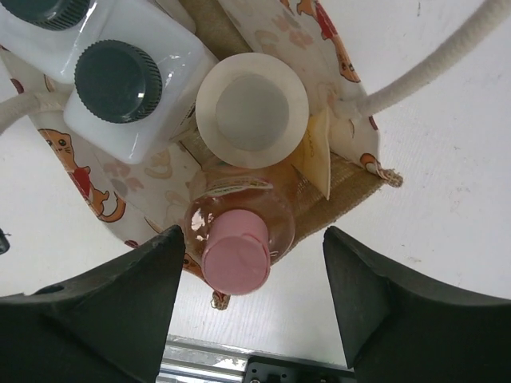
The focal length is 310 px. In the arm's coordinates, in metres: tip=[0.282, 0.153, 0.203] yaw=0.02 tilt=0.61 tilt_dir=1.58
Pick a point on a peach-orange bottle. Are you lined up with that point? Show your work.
Peach-orange bottle: pixel (239, 209)
Spot straight below the gripper: (253, 230)
Offset right in the picture ≈ -0.007 m
Offset up in the picture ≈ 0.006 m
Picture right, in the arm's axes = (cos(yaw), sin(yaw)) = (cos(0.02), sin(0.02)) = (1.000, 0.020)
Picture up, in the arm's axes = (-sin(yaw), cos(yaw)) = (-0.020, 1.000)
Move = offset right × picture right + offset up × picture up = -0.007 × (1.000, 0.020) + 0.006 × (-0.020, 1.000) = (-0.007, 0.006) m
Goal = tip + move = (0.282, 0.153) + (-0.007, 0.006) = (0.275, 0.159) m
Length of the move = √((-0.007)² + 0.006²) = 0.009 m
Lined up (within 0.02 m)? 0.009 < 0.02, so yes
